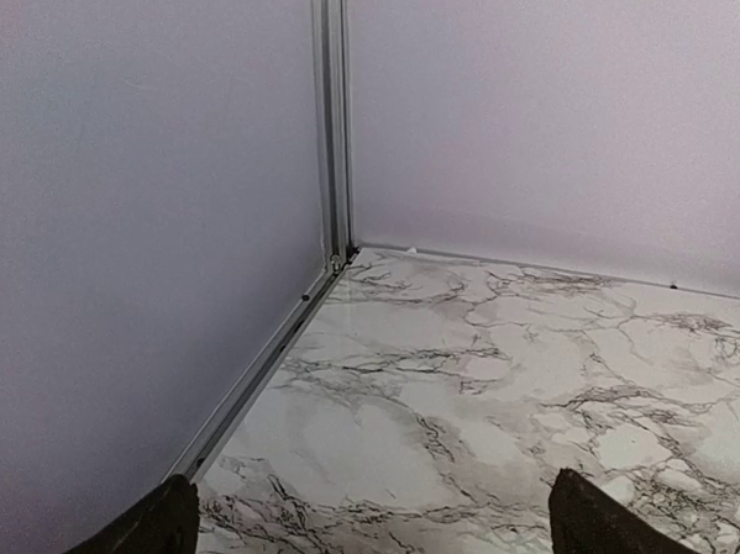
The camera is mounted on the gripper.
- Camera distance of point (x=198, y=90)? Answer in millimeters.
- 259 millimeters
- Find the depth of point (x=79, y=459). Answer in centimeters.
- 18.6 centimeters
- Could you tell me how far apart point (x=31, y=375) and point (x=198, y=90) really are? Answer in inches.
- 8.4 inches
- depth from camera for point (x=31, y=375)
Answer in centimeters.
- 16.0 centimeters
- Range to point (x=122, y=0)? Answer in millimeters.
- 174 millimeters
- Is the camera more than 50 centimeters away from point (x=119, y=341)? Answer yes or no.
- No
